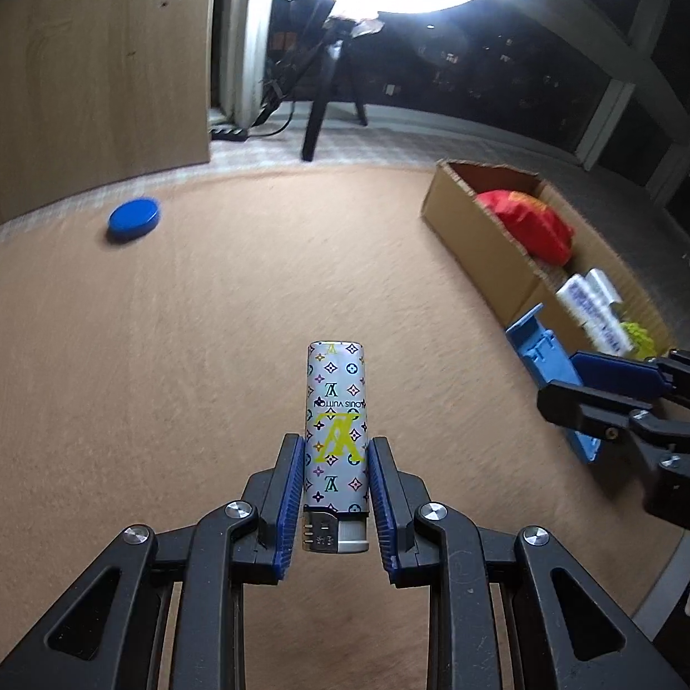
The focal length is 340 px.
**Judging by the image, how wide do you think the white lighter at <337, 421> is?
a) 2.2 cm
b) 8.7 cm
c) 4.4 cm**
a)

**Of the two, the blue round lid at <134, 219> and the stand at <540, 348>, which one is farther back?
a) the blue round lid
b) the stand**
a)

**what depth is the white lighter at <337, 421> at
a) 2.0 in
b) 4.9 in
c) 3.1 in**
b)

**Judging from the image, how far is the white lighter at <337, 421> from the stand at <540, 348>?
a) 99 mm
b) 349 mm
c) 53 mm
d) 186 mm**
a)

